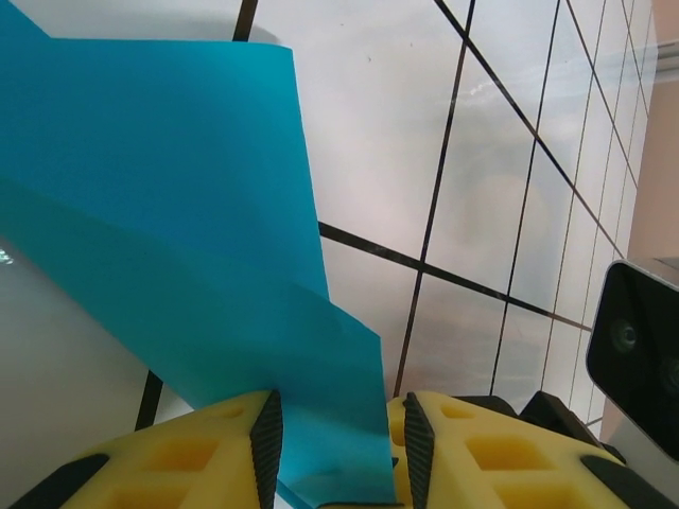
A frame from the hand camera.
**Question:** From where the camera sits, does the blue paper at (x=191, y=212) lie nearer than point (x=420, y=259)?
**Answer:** yes

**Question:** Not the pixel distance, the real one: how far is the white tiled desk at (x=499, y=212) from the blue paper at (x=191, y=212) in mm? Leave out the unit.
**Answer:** 176

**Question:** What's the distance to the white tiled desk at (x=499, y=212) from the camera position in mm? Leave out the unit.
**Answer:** 221

